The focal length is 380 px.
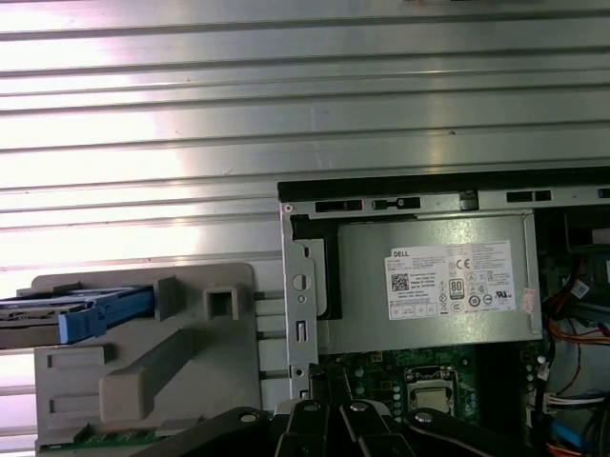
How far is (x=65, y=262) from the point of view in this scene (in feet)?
1.235

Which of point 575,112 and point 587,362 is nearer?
point 587,362

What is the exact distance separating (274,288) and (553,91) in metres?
0.358

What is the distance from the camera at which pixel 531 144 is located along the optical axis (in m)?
0.391

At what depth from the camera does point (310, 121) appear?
38.7 cm

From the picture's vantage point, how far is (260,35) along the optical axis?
38.8cm

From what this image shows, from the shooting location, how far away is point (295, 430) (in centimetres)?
9.4

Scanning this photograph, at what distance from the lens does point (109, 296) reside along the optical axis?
0.266m

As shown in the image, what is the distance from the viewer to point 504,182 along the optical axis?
0.217 meters

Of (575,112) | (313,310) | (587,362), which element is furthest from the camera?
(575,112)

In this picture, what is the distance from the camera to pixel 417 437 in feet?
0.321

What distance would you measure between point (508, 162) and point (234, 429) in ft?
1.289

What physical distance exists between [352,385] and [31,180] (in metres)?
0.379

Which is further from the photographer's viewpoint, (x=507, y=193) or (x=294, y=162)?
(x=294, y=162)

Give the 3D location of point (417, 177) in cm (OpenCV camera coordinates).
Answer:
(6.4, -3.2, 21.6)

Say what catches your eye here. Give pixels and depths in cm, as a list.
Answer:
- stand (76, 383): 36.2 cm

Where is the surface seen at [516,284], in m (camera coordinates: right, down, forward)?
(0.127, 0.031, 0.225)

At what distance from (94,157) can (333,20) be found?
0.283 meters
